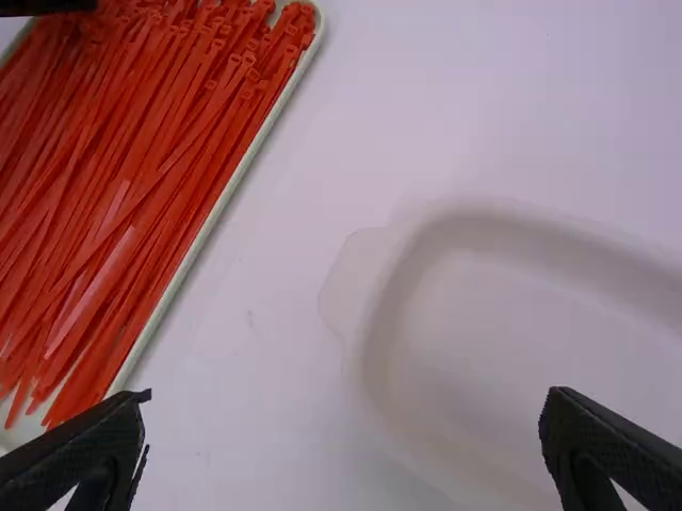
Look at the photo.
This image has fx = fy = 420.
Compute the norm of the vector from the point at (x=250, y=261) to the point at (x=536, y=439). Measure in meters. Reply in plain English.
The point at (x=250, y=261) and the point at (x=536, y=439) are 0.197 m apart.
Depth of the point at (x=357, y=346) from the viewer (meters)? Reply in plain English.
The point at (x=357, y=346) sits 0.208 m from the camera.
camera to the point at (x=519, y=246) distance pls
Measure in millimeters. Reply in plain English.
Measured from the camera, the point at (x=519, y=246) is 238 mm away.
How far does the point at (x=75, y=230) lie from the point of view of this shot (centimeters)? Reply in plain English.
The depth of the point at (x=75, y=230) is 28.8 cm.
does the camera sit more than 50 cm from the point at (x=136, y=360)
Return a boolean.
false
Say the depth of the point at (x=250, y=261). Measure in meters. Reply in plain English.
The depth of the point at (x=250, y=261) is 0.276 m.
